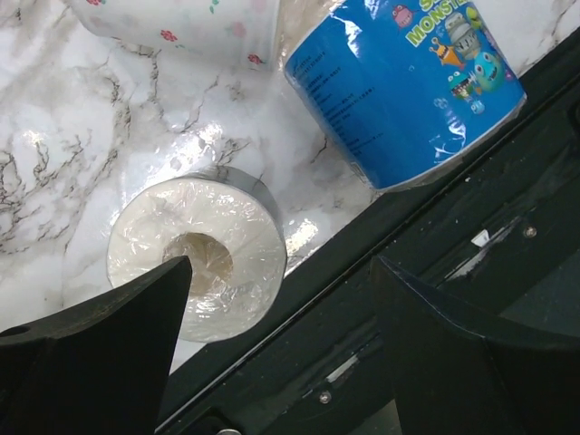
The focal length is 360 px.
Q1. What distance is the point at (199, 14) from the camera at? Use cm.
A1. 18.8 centimeters.

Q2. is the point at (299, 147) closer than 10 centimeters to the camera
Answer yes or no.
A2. No.

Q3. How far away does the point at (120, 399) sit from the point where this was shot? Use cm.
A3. 9.2 centimeters.

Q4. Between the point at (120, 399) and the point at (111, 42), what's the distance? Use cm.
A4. 27.0 centimeters.

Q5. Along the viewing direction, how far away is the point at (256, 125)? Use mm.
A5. 285 millimeters.

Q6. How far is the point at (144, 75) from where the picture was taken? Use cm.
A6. 27.3 centimeters.

